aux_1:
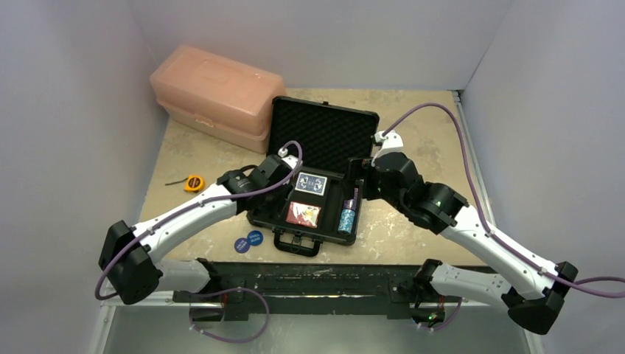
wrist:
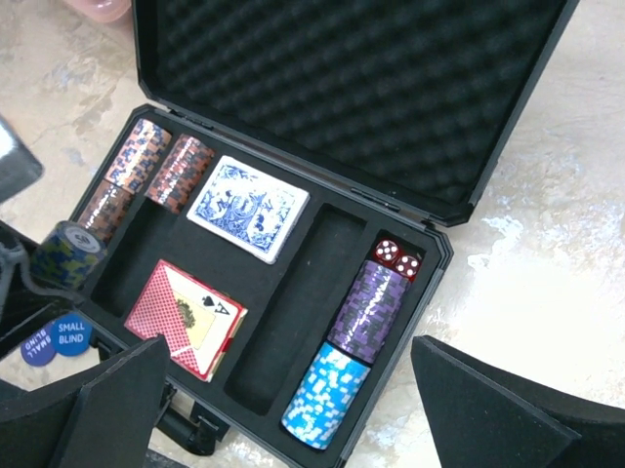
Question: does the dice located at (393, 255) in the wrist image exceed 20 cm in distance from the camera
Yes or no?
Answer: yes

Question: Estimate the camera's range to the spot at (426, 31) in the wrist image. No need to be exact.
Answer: 29 cm

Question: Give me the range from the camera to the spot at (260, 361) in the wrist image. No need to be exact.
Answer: 35 cm

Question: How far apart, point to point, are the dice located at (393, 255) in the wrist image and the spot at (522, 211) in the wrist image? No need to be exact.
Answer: 13 cm

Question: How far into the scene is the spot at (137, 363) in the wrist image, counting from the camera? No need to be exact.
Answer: 11 cm

